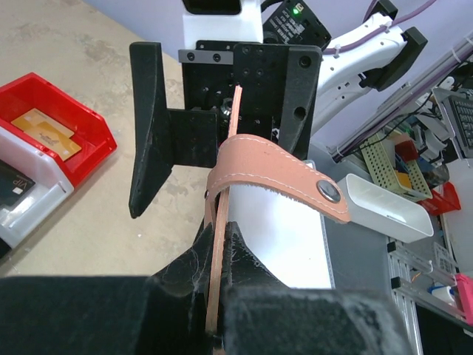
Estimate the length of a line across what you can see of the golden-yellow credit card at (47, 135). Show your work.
True size: about 8.9 cm
Endpoints: (34, 125), (73, 154)
Size in pixels = sqrt((73 - 34)^2 + (154 - 125)^2) = 49 px
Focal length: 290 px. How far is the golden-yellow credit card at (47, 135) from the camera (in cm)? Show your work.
Depth = focal length * true size / size in pixels = 290 * 8.9 / 49 = 52.7 cm
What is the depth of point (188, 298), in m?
0.042
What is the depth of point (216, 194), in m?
0.095
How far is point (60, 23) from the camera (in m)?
0.692
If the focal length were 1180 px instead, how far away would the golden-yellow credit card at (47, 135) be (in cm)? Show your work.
Depth = focal length * true size / size in pixels = 1180 * 8.9 / 49 = 214.3 cm
